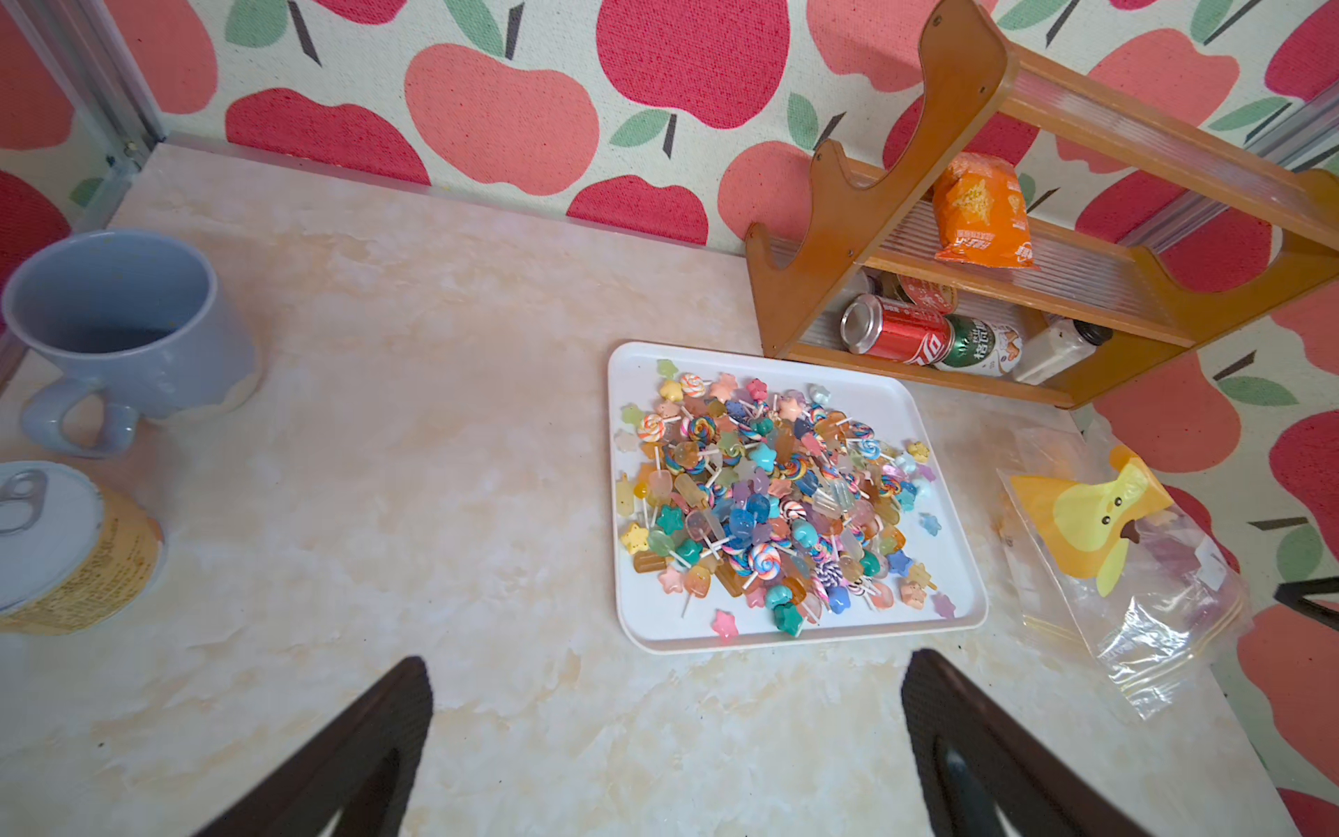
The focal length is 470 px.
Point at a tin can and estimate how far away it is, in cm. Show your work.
Position in the image: (890, 329)
Opposite edges: (841, 319), (950, 341)
Size in pixels = √((950 - 841)² + (341 - 319)²) = 111 px
Real size ≈ 12.5 cm
Distance = focal length · real size / size in pixels = 470 · 12.5 / 111 = 52.9 cm
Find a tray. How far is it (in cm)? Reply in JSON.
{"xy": [872, 399], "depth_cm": 56.0}
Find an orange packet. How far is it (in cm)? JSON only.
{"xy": [978, 196], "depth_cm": 44.6}
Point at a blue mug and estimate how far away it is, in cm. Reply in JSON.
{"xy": [114, 303], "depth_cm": 30.9}
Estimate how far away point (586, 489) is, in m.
0.400
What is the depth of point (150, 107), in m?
0.436
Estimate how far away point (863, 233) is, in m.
0.399
